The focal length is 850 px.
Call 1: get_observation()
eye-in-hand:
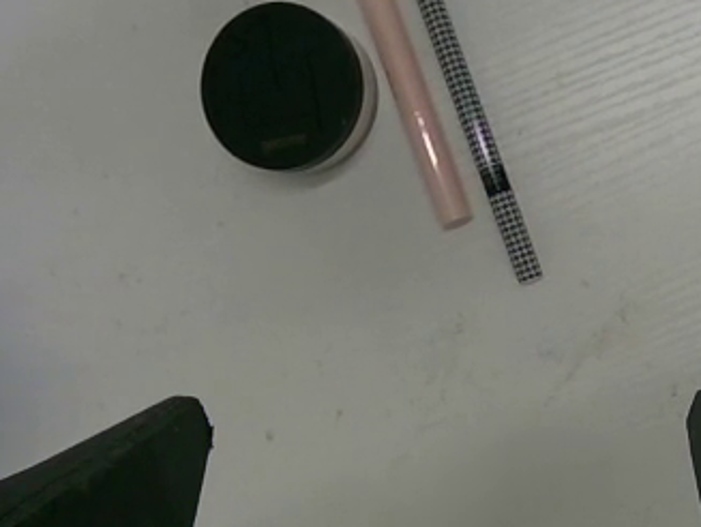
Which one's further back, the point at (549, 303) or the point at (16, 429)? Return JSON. {"result": "point at (16, 429)"}
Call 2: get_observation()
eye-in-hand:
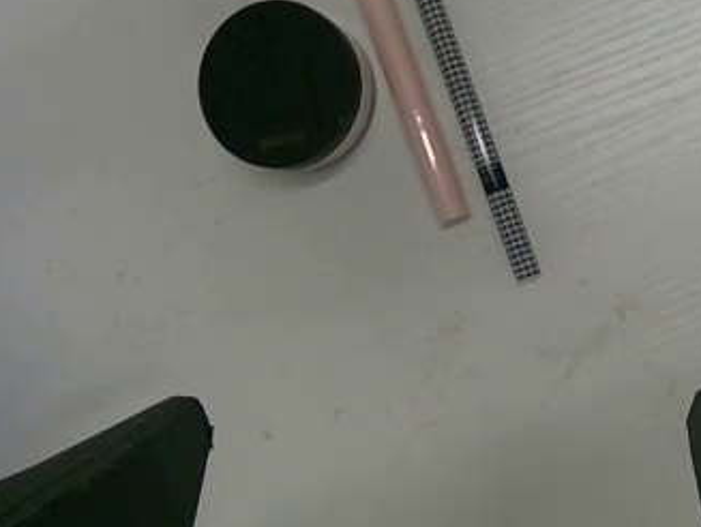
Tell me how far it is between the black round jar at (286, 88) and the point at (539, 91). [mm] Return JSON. {"result_mm": 94}
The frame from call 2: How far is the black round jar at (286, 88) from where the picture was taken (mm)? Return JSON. {"result_mm": 322}
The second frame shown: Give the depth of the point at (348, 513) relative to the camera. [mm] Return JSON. {"result_mm": 349}
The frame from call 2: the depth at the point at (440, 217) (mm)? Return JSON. {"result_mm": 330}
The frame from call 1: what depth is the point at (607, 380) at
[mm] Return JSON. {"result_mm": 313}
